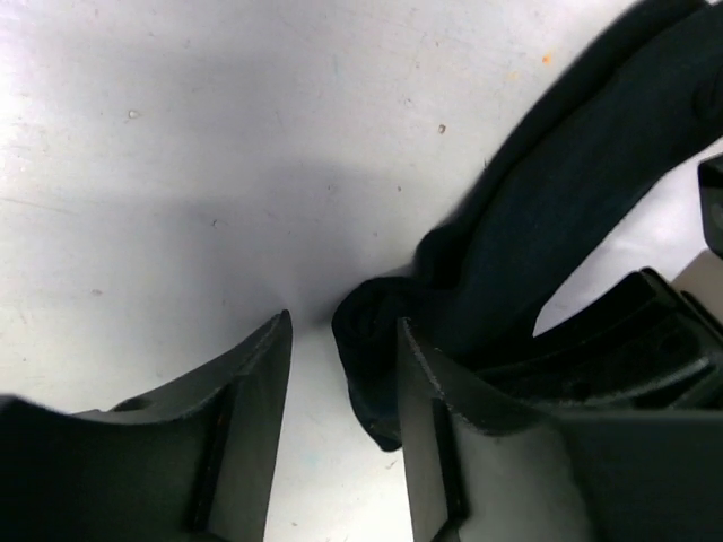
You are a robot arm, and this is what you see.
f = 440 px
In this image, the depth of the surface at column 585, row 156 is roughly 0.162 meters.
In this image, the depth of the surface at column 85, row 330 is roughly 0.121 meters.
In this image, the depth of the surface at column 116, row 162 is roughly 0.103 meters.
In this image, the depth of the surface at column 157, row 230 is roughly 0.116 meters.
